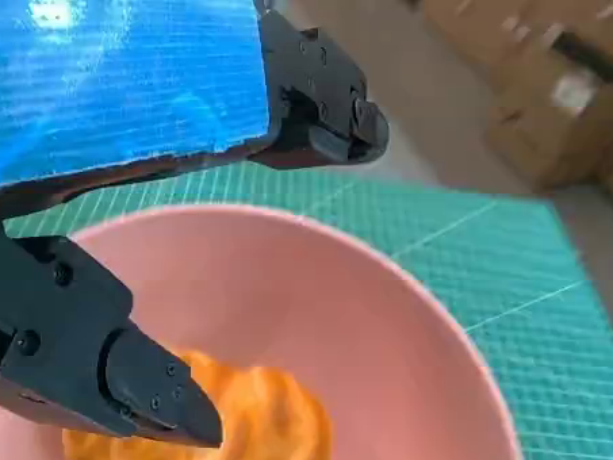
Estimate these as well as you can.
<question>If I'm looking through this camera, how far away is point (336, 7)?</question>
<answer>2.530 metres.</answer>
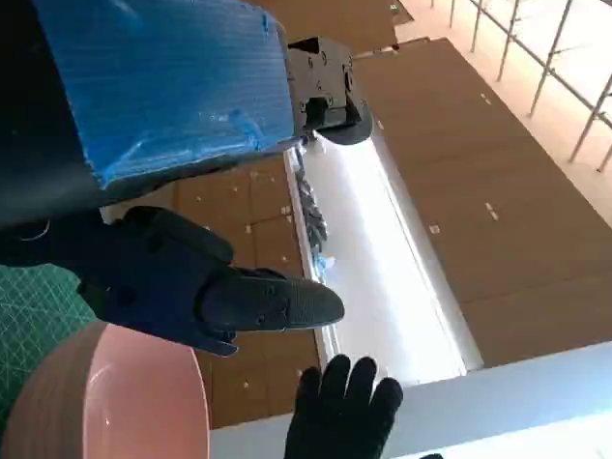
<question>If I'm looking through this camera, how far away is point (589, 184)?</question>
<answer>2.188 metres.</answer>
